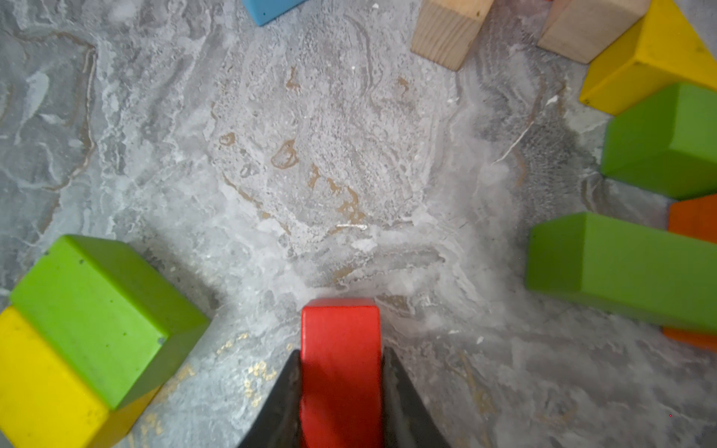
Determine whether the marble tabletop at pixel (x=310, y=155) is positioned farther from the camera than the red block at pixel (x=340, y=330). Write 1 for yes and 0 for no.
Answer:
1
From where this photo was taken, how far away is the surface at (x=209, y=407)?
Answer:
The depth is 11.2 cm.
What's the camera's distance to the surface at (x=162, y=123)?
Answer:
About 13.9 cm.
